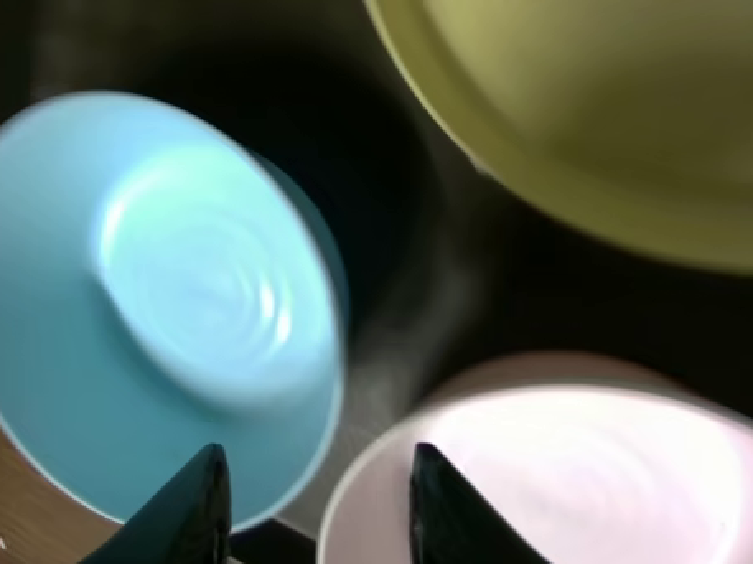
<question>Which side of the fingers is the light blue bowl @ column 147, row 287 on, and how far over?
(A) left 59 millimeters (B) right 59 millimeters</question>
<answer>A</answer>
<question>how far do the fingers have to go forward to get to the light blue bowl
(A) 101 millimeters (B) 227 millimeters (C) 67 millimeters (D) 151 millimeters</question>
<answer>A</answer>
